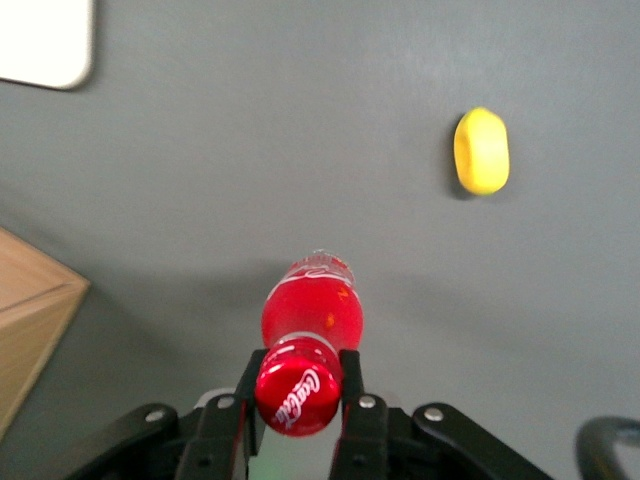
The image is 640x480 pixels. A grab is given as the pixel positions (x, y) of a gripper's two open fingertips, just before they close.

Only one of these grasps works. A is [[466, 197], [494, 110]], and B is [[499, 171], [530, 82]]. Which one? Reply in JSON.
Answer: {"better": "A", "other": "finger_hits_object"}

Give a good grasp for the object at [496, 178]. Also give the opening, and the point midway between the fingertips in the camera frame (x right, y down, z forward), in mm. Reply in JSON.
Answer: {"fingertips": [[456, 192], [502, 117]], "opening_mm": 87, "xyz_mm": [158, -87, 394]}

